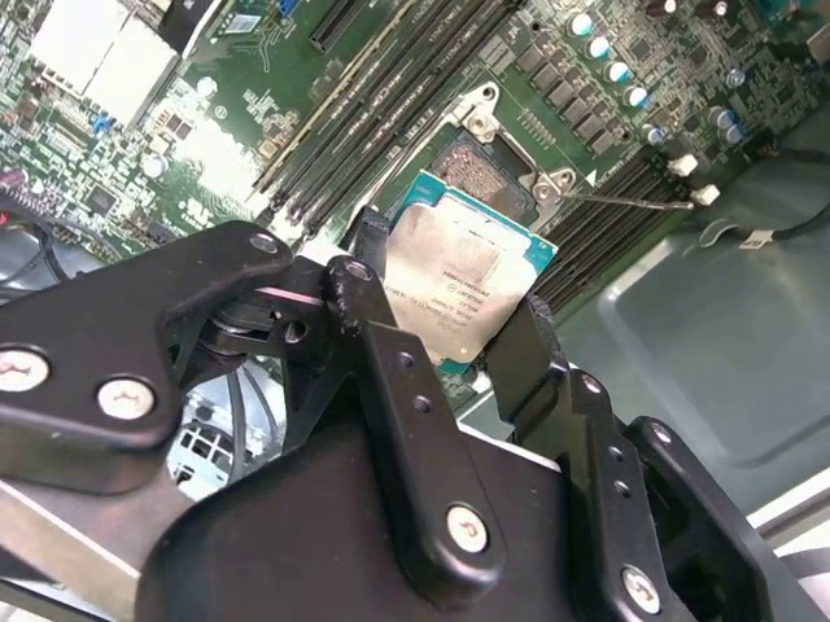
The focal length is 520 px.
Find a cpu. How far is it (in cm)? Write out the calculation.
Pixel: (461, 289)
Edges: (387, 240), (510, 314)
Size in pixels = √((510 - 387)² + (314 - 240)²) = 144 px
True size ≈ 4.3 cm
Distance = focal length · true size / size in pixels = 520 · 4.3 / 144 = 15.5 cm
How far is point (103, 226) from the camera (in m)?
0.25
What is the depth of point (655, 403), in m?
0.21
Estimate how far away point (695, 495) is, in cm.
10.1
